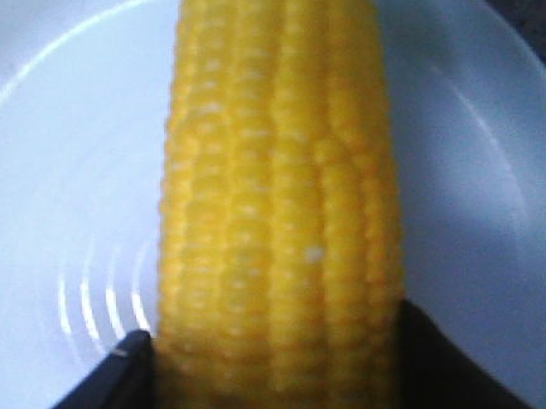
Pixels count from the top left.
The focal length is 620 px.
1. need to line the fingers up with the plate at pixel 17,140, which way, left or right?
left
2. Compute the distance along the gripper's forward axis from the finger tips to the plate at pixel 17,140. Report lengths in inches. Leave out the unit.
2.5
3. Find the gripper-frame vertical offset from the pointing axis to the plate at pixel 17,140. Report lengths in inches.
up: 1.1
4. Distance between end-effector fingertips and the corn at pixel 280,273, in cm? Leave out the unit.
2.8
